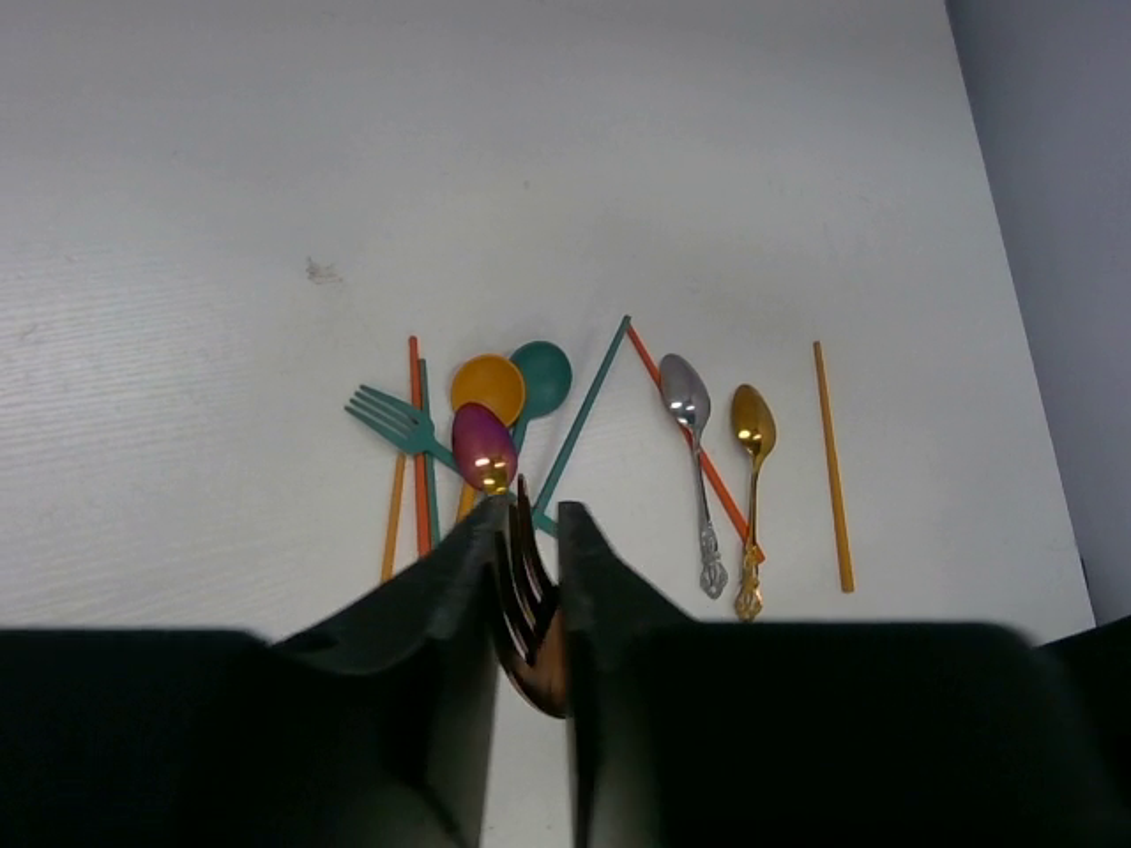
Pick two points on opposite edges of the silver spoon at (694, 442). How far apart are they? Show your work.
Actual span ≈ 15.7 cm
Opposite edges: (677, 355), (724, 587)
Span in pixels = √((724 - 677)² + (587 - 355)²) = 237 px
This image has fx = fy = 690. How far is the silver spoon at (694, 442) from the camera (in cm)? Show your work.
Depth = focal length × actual span / span in pixels = 690 × 15.7 / 237 = 45.7 cm
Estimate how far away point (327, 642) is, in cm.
7.3
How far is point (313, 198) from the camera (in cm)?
37.1
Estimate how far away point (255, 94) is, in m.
0.363
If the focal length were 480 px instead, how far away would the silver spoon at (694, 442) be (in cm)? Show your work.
Depth = focal length × actual span / span in pixels = 480 × 15.7 / 237 = 31.8 cm
